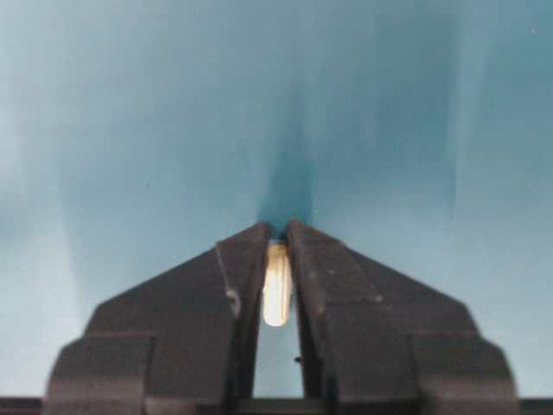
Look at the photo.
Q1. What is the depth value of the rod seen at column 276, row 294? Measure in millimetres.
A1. Around 146 mm.

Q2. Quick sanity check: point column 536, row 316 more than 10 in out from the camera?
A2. No.

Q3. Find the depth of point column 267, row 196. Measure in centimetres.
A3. Around 15.5 cm.

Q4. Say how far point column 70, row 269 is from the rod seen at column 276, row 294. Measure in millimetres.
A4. Around 61 mm.

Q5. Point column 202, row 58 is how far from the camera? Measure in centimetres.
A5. Around 14.5 cm.

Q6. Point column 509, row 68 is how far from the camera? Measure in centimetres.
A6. Around 14.6 cm.

